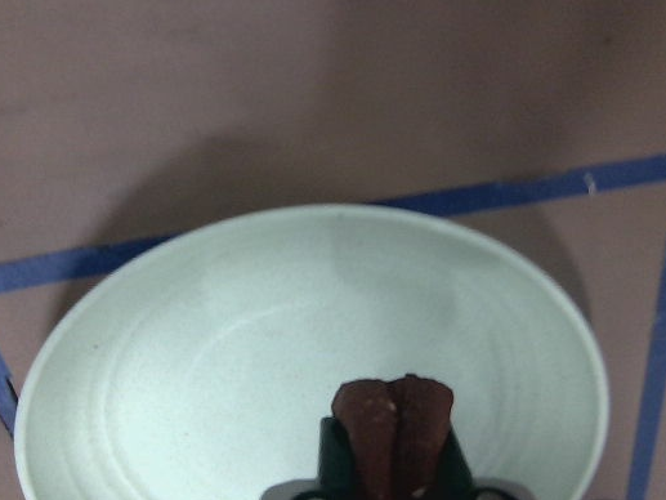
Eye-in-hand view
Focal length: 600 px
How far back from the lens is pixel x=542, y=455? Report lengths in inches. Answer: Roughly 9.1 inches.
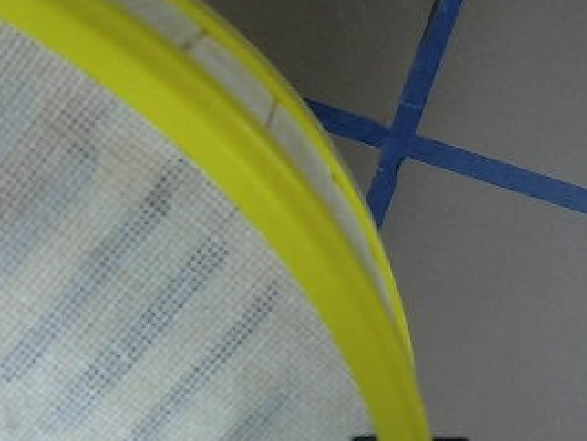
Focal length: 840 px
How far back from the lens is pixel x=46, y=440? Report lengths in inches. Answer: Roughly 7.8 inches.
